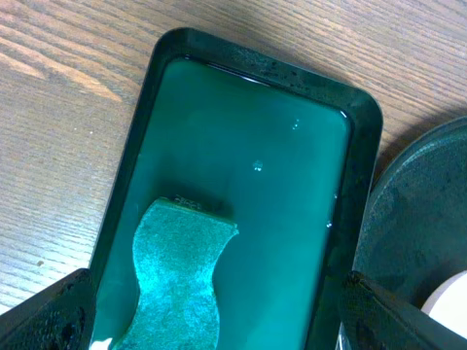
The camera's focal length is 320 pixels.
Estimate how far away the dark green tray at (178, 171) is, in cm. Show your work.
Real size: about 18.9 cm
Edge pixels: (116, 178), (358, 231)
Apparent size = sqrt((358 - 116)^2 + (231 - 178)^2) = 248 px
Depth = focal length * real size / apparent size = 320 * 18.9 / 248 = 24.4 cm
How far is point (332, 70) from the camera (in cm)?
29.2
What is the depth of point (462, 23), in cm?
32.2
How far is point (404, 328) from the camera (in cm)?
6.5
